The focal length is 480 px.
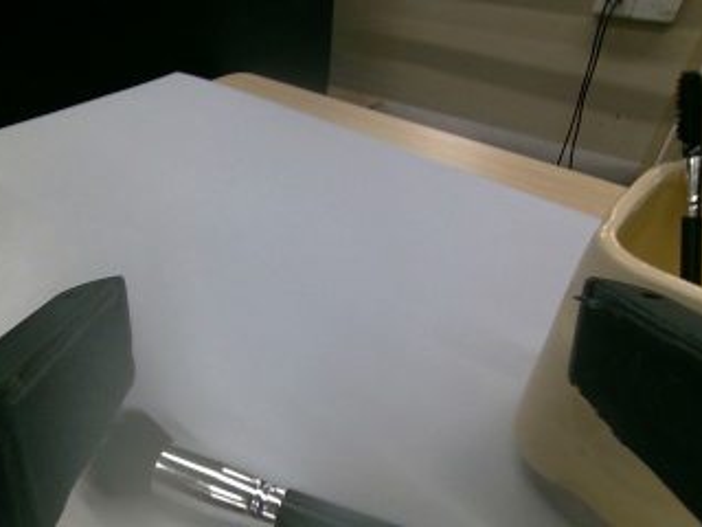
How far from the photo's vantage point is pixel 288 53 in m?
1.22

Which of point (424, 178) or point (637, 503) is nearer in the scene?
point (637, 503)

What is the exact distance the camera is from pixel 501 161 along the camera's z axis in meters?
0.46

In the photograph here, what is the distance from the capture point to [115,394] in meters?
0.08

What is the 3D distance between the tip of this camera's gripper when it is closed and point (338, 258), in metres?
0.19

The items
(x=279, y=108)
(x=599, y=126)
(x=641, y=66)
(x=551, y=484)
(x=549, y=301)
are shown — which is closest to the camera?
(x=551, y=484)

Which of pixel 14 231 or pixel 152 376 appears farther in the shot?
pixel 14 231

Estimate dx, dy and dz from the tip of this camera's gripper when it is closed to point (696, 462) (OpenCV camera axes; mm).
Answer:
(52, 23, -39)

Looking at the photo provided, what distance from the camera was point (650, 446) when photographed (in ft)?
0.27

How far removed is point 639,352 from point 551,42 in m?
1.44

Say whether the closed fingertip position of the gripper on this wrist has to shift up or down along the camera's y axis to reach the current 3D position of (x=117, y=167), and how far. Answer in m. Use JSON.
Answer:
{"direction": "up", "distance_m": 0.088}

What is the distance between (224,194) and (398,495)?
25.2 cm

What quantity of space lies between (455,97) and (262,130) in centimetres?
121.6

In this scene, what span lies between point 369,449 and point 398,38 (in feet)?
5.08

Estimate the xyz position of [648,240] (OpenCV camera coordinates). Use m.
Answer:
(0.111, -0.009, 0.188)

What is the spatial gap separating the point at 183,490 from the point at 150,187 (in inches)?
10.24

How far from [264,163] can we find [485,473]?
29.2 cm

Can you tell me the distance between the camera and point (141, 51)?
34.66 inches

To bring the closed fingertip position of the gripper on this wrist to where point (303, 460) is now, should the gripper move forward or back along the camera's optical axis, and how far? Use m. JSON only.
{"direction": "forward", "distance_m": 0.086}

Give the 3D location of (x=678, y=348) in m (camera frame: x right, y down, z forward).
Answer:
(0.048, 0.013, 0.075)

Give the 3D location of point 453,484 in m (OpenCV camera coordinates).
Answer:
(0.040, 0.088, 0.195)

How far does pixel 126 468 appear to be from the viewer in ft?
0.62

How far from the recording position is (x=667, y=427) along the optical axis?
7.8 cm

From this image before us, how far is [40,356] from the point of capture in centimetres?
5.7

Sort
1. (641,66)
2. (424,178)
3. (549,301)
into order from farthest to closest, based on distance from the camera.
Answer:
(641,66), (424,178), (549,301)

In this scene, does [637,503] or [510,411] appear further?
[510,411]

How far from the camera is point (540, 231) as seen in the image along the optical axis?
0.34 metres
